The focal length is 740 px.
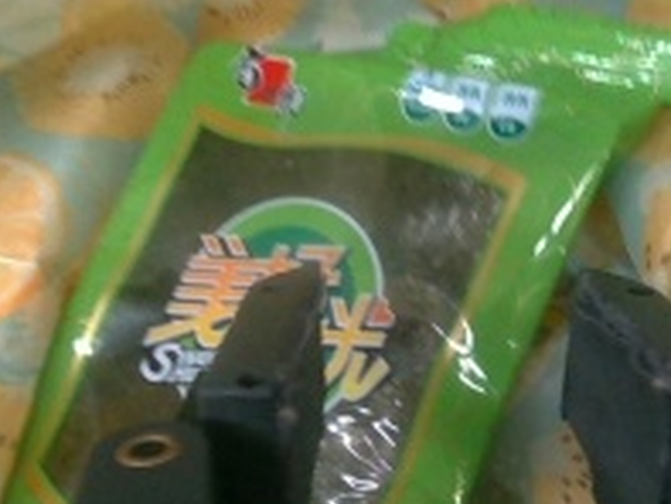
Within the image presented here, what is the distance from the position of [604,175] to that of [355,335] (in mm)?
54

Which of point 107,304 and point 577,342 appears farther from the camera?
point 107,304

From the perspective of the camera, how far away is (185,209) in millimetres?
169

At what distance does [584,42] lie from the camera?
142 millimetres

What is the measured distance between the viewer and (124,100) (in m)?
0.183

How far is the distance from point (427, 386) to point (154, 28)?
4.08 inches

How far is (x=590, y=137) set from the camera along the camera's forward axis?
133 mm

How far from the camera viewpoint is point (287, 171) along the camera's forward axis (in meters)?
0.161

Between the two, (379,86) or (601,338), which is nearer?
(601,338)

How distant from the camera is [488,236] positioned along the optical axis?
0.136m

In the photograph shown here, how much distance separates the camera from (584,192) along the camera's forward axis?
13.0cm

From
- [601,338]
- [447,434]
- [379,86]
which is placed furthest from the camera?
[379,86]

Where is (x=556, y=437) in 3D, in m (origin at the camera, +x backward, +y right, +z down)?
(-0.129, 0.040, 0.033)

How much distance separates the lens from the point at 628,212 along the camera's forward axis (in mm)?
127

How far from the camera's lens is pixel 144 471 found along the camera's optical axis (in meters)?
0.068

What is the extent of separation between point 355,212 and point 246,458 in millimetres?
81

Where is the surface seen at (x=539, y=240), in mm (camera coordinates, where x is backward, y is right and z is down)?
(-131, 37, -2)

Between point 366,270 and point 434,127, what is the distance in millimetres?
32

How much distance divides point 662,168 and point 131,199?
0.378 feet

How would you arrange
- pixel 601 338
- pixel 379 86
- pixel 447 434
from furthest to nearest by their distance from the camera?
pixel 379 86 > pixel 447 434 > pixel 601 338

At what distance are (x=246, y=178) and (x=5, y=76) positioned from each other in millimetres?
73

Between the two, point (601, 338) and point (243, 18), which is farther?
point (243, 18)

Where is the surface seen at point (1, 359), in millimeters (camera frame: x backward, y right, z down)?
(-159, -71, 23)
